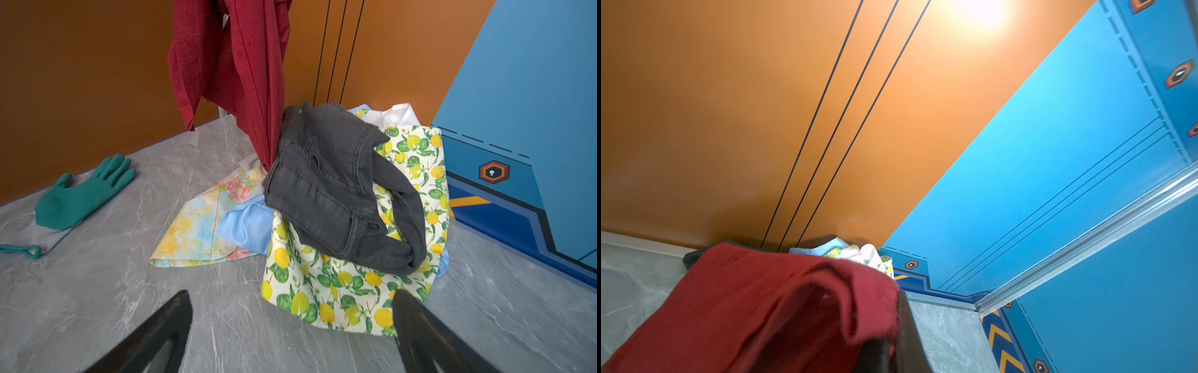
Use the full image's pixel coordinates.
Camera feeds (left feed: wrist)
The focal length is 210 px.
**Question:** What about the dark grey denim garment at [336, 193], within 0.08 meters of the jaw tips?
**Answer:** no

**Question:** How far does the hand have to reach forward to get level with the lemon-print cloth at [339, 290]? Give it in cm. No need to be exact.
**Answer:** 13 centimeters

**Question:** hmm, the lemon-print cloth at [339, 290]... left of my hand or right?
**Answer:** right

